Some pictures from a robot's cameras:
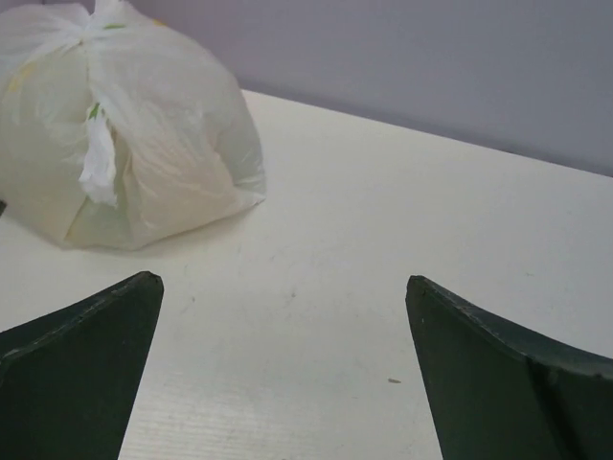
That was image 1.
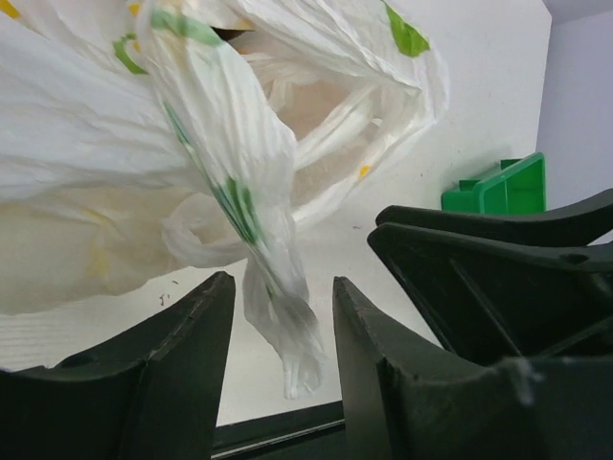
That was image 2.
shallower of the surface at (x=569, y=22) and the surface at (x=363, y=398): The surface at (x=363, y=398)
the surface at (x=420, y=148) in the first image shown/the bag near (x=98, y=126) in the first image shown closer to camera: The bag near (x=98, y=126) in the first image shown
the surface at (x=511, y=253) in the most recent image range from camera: 16.9 centimetres
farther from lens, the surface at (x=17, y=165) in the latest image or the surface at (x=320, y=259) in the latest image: The surface at (x=320, y=259) in the latest image
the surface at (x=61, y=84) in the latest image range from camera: 10.4 centimetres
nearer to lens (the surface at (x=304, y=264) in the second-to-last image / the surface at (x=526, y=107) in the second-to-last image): The surface at (x=304, y=264) in the second-to-last image
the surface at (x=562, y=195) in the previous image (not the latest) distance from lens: 59.0 centimetres
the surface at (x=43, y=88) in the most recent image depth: 10.3 centimetres
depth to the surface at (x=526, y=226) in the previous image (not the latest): 54.0 centimetres
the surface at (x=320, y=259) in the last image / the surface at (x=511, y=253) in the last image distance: 26.6 centimetres
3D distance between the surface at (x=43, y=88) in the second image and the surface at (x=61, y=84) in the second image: 0.5 centimetres
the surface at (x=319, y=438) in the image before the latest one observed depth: 34.5 centimetres
